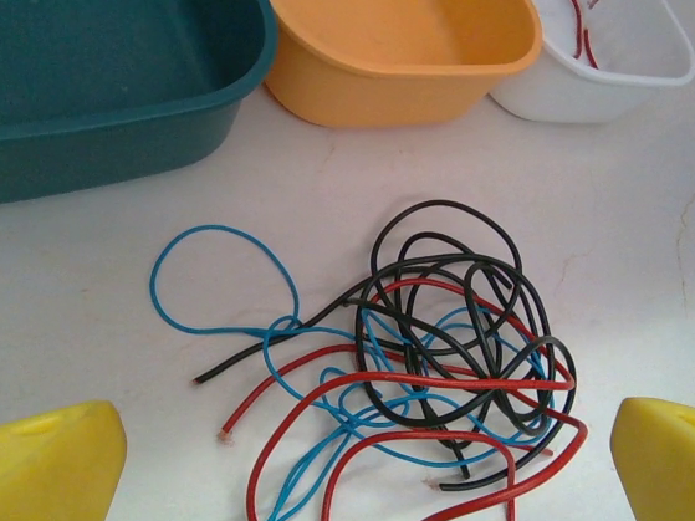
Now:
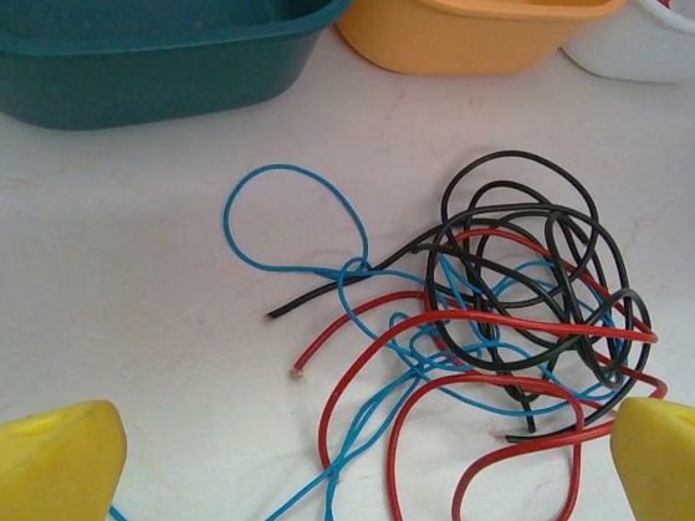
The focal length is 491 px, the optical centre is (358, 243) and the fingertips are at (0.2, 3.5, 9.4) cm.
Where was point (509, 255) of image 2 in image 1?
[441, 300]
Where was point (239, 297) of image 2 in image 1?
[166, 363]
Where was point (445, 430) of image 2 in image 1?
[380, 484]
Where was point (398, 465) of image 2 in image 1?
out of view
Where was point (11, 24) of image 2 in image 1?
out of view
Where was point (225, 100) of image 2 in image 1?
[150, 166]
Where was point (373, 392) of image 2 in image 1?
[304, 451]
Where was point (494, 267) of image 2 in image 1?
[416, 324]
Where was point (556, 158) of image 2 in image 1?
[483, 204]
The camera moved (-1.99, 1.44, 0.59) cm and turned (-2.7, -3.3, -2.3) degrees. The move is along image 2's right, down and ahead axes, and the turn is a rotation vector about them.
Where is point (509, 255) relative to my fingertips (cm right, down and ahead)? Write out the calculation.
Same point in image 1: (441, 300)
Lens distortion: small
With the camera's turn undone = (441, 300) rotated by (2.7, 3.3, 2.3) degrees = (468, 281)
Parallax in x = 468 − 509 = -41 px
Pixels from centre = 468 − 358 = 110 px
Depth = (focal length × move right − pixels from centre × move ahead) / parallax = (491 × (-1.99) − 110 × 0.59) / (-41) = (-977.09 − 64.9) / (-41) = -1041.99 / (-41) = 25.4 cm
Right of the camera = (x − centre x) × depth / focal length = (509 − 358) × 25.4 / 491 = 7.8 cm
Down from the camera = (y − centre y) × depth / focal length = (255 − 243) × 25.4 / 491 = 0.6 cm
Offset = (right, down, depth) − fingertips = (7.8, 0.6, 25.4) − (0.2, 3.5, 9.4) = (7.6, -2.9, 16.0) cm
Between the fingers? no
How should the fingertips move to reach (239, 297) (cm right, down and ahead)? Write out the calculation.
Same point in image 1: (166, 363)
Lens distortion: small
With the camera's turn undone = (166, 363) rotated by (2.7, 3.3, 2.3) degrees = (196, 330)
Parallax in x = 196 − 239 = -43 px
Pixels from centre = 196 − 358 = -162 px
Depth = (focal length × move right − pixels from centre × move ahead) / parallax = (491 × (-1.99) − (-162) × 0.59) / (-43) = (-977.09 − (-95.58)) / (-43) = -881.51 / (-43) = 20.5 cm
Right of the camera = (x − centre x) × depth / focal length = (239 − 358) × 20.5 / 491 = -5.0 cm
Down from the camera = (y − centre y) × depth / focal length = (297 − 243) × 20.5 / 491 = 2.3 cm
Offset = (right, down, depth) − fingertips = (-5.0, 2.3, 20.5) − (0.2, 3.5, 9.4) = (-5.2, -1.2, 11.1) cm
Between the fingers? no
